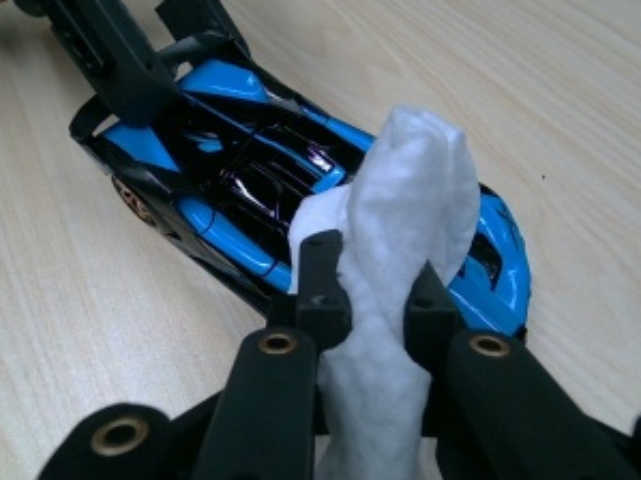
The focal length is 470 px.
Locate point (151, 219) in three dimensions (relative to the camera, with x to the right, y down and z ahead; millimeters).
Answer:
(-55, -7, 149)

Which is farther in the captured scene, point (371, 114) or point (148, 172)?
point (371, 114)

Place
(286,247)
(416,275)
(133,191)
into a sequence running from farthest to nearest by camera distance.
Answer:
(133,191) → (286,247) → (416,275)

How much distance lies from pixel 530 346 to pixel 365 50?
150 mm

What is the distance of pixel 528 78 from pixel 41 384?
217 millimetres

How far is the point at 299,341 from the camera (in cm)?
7.2

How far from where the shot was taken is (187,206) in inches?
5.37

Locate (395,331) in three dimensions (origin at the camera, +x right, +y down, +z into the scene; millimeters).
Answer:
(13, 15, 79)

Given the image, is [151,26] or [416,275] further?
[151,26]

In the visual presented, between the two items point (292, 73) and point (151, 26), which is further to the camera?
point (151, 26)

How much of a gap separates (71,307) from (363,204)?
103 mm

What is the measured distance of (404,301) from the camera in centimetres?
8.1

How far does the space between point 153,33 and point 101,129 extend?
104 mm

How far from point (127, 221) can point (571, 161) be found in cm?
16.4

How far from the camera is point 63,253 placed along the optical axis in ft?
0.497

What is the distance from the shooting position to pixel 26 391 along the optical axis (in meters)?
0.126

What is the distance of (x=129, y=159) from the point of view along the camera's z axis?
0.139 m

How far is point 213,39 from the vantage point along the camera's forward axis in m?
0.162

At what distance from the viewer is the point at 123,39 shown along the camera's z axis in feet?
0.419

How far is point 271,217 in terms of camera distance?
0.409 ft

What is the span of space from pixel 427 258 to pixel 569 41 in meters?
0.191

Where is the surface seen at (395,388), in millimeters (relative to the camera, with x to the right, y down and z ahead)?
(12, 24, 74)

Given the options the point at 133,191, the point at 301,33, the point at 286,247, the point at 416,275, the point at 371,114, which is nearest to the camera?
the point at 416,275
